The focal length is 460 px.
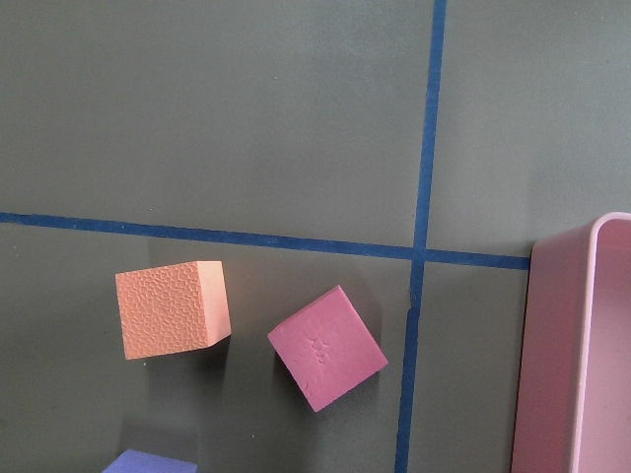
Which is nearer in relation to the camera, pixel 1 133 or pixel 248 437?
pixel 248 437

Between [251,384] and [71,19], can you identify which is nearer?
[251,384]

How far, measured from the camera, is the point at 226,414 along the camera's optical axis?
0.369 m

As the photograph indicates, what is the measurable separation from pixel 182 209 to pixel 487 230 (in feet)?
0.819

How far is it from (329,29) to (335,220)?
0.528 ft

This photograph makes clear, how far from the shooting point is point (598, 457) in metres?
0.351

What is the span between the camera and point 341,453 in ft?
1.191

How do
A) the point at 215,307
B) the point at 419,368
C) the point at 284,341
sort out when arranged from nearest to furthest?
the point at 284,341, the point at 215,307, the point at 419,368

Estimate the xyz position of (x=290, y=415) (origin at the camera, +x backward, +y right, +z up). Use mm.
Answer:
(-367, -21, -145)

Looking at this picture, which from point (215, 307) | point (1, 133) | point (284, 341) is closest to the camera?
point (284, 341)

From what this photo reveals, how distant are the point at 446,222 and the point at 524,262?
0.226 ft

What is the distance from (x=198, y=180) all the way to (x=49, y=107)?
0.479 ft

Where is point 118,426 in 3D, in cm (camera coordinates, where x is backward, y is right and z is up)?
(-37.3, -16.2, -15.7)

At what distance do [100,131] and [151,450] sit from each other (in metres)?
0.269

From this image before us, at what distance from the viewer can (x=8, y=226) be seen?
387 mm

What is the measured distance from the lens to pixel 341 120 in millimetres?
377

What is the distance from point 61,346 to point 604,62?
1.652 feet

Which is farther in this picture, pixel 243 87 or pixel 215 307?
pixel 243 87

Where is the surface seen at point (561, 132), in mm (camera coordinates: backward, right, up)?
(-367, 197, 83)

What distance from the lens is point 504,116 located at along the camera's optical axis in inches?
14.58

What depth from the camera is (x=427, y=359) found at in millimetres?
363

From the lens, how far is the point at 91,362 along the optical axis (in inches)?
14.85

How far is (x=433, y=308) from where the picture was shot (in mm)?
365
